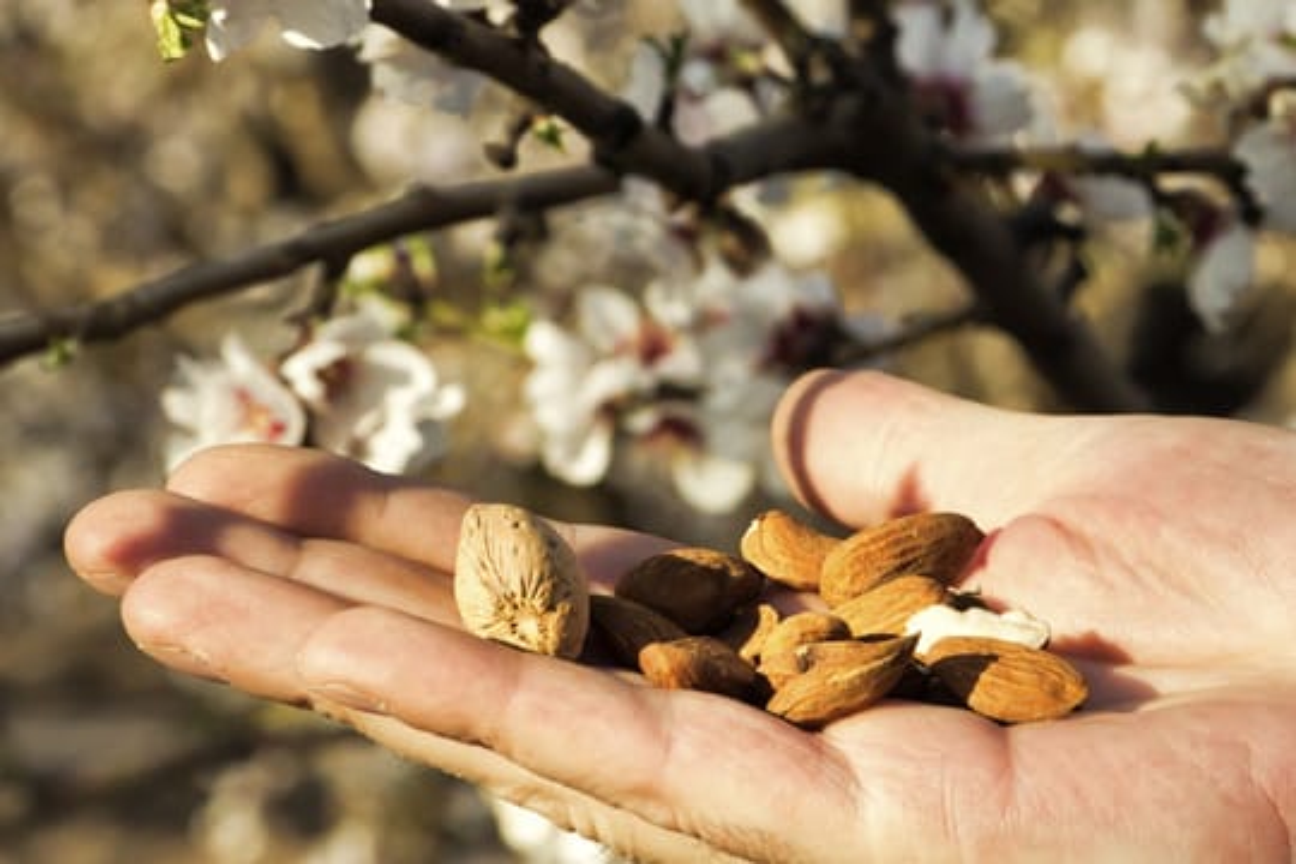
Is it the brown almond @ <898, 553> or the blossom cluster @ <680, 375> that's farther from the camera? Answer in JSON.
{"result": "blossom cluster"}

Compare the blossom cluster @ <680, 375> with the brown almond @ <898, 553> and say which is bigger. Answer in JSON.
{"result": "blossom cluster"}

